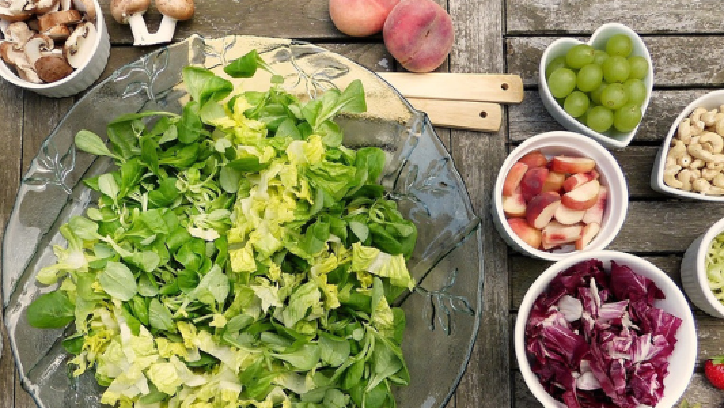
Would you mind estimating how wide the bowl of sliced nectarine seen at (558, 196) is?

3.6 inches

